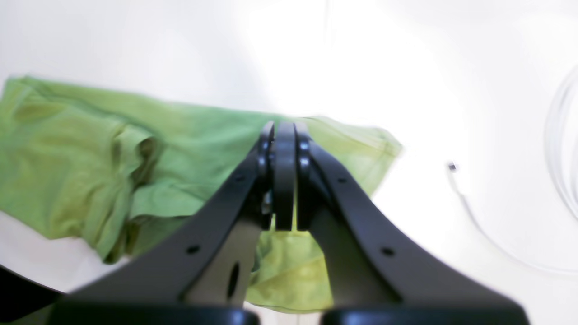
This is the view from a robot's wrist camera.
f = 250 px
**Point (x=211, y=137) is how far from the rumpled t-shirt at (x=90, y=162)?**
About 11.3 cm apart.

**From the camera, how far is the rumpled t-shirt at (x=90, y=162)?**
Roughly 22.8 cm from the viewpoint.

**Say the depth of point (x=476, y=237).**
Approximately 21.6 cm.

**Find the depth of point (x=211, y=137).**
I'd estimate 23.5 cm.

**Does point (x=240, y=98) sit beyond the 50 cm mark from the camera?**
no

**How much is the distance from point (x=476, y=237) to point (x=42, y=231)?**
Around 40.4 cm.

**Along the viewing direction, how far away is point (x=69, y=61)?**
Approximately 25.4 cm.

